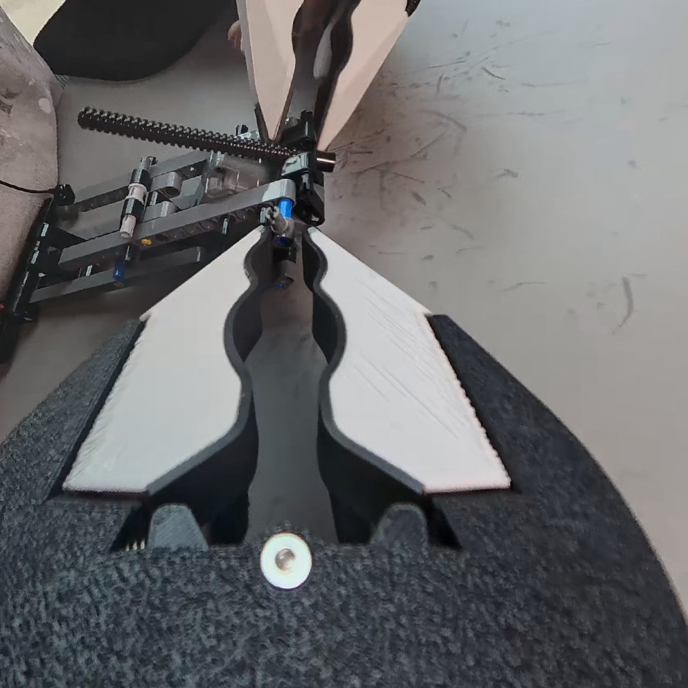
<question>depth from camera for the Lego assembly located at column 174, row 221
In cm, please. Use a full sentence.</question>
<answer>From where the picture was taken, the Lego assembly located at column 174, row 221 is about 16.1 centimetres away.</answer>
<question>Could you check if the long black ribbed rod located at column 174, row 136 is closer to the camera than 30 centimetres? True or false?</question>
<answer>True.</answer>
<question>Out of the spot at column 288, row 34 and the table located at column 563, row 204, which is closer in? Use a full sentence.</question>
<answer>Looking at the spot at column 288, row 34 and the table located at column 563, row 204, what sits nearer the lens is the spot at column 288, row 34.</answer>
<question>Checking: how far is the spot at column 299, row 265 from my camera right now? In cm, please. Use a full sentence.</question>
<answer>The distance from the camera to the spot at column 299, row 265 is 19.3 centimetres.</answer>
<question>Give me the range from the camera to the spot at column 458, row 354. In cm, please. Use a full sentence.</question>
<answer>Measured from the camera, the spot at column 458, row 354 is 9.1 centimetres away.</answer>
<question>between the spot at column 198, row 196 and the spot at column 119, row 31 which is further from camera
Use a full sentence.</question>
<answer>Comparing the spot at column 119, row 31 and the spot at column 198, row 196, the more distant object is the spot at column 119, row 31.</answer>
